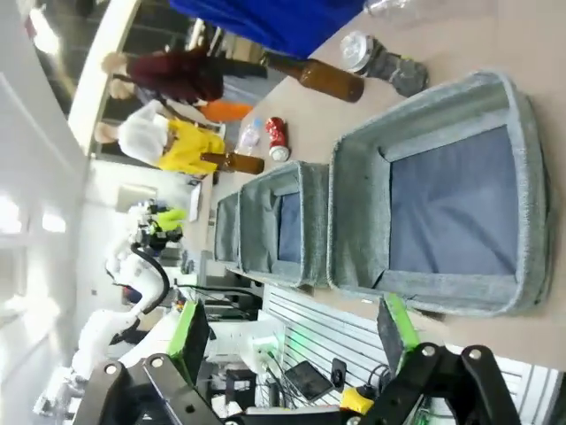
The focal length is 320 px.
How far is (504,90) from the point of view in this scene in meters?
0.237

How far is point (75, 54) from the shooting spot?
4053 mm

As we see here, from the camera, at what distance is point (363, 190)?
47.9cm

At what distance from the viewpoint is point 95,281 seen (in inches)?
196.83

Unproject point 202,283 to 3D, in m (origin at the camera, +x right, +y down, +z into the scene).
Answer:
(-0.666, 0.520, 2.517)

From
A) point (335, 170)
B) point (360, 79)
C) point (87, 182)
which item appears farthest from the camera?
point (87, 182)

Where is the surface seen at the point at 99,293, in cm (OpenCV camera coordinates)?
(-329.4, 131.5, 496.9)

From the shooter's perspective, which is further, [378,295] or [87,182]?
[87,182]

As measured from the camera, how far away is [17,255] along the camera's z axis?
2.675 m

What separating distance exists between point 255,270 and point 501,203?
587 mm

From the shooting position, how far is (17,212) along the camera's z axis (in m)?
2.654

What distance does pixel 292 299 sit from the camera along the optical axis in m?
1.008

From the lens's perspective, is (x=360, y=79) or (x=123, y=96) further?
(x=123, y=96)

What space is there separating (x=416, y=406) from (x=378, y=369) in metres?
0.632

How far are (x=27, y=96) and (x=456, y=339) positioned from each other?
3.988 meters

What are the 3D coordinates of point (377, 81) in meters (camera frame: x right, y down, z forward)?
(0.164, -0.242, 0.513)

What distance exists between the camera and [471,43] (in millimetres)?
330

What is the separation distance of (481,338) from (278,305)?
2.831ft

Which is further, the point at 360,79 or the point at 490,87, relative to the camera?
the point at 360,79

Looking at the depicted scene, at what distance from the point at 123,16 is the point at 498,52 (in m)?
5.978

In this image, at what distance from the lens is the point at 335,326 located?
2.562ft

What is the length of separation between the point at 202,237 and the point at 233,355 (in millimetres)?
1676

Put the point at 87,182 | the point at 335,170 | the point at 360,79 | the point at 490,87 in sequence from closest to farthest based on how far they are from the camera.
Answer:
the point at 490,87
the point at 335,170
the point at 360,79
the point at 87,182
